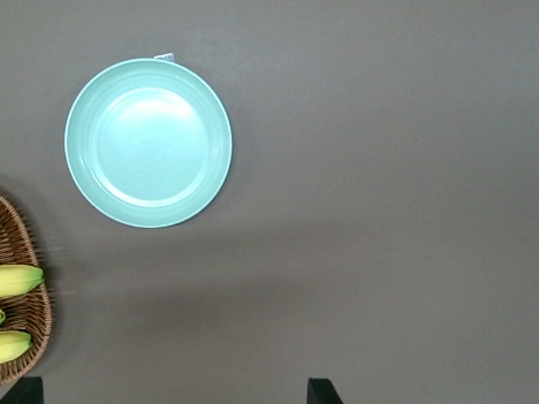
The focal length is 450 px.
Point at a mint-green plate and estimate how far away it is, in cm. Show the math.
Location: (149, 136)
Edge pixels: (148, 59), (148, 227)
Apparent size = 227 - 59 = 168 px
Physical size ≈ 19.8 cm
Depth = focal length * physical size / apparent size = 450 * 19.8 / 168 = 53.0 cm
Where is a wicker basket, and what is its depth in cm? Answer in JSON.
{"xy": [8, 243], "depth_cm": 54.9}
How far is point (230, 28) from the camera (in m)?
0.527
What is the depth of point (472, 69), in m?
0.538
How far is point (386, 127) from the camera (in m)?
0.548
